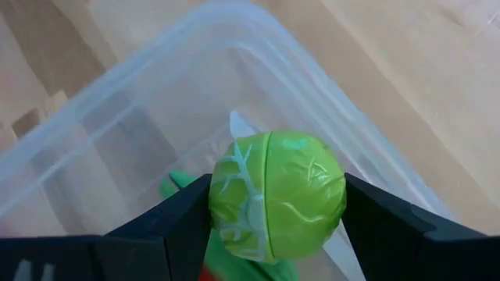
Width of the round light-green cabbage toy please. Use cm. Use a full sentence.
From the image, the width of the round light-green cabbage toy is estimated at 4.8 cm.

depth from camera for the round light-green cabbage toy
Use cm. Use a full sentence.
The z-distance from the camera to the round light-green cabbage toy is 8.1 cm.

